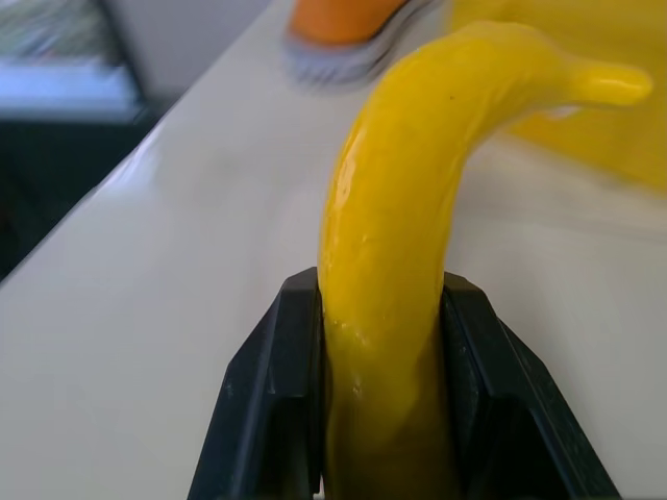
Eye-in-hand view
So how far away from us is the point at <107, 197> in this picture (centimeters)? A rough figure will do. Number only.
21

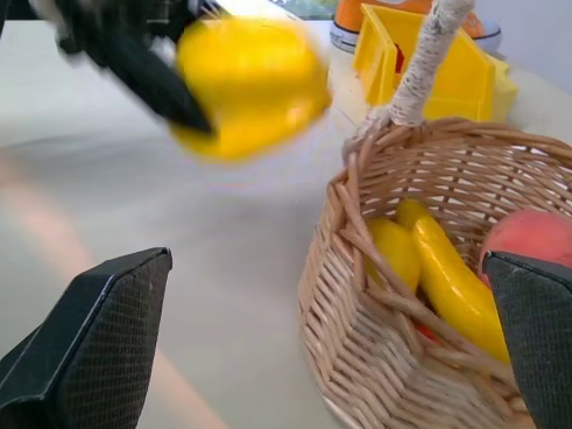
So how far away from us is the point at <72, 174> in this picture (centimeters)? A rough figure will do. Number only.
35

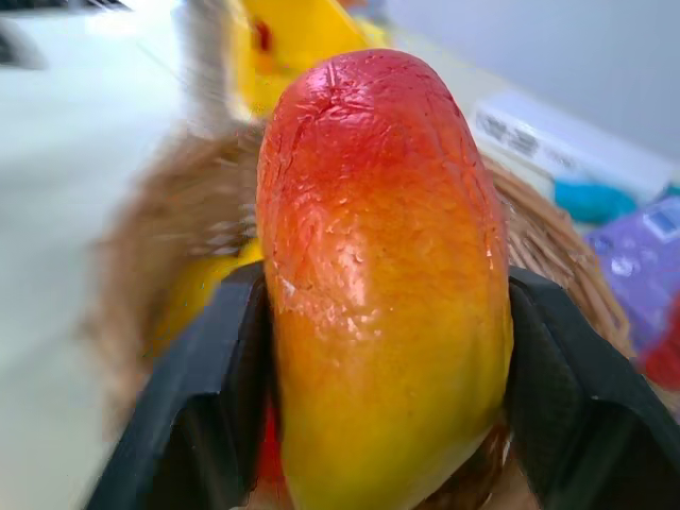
So how far away from us is the point at <291, 362> in this picture (centimeters)? A rough figure will do. Number only.
7

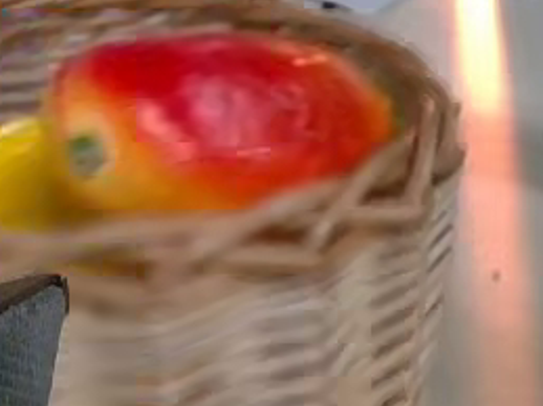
So how far away from us is the point at <321, 210> in this picture (centimeters)? A rough figure will do. Number only.
17

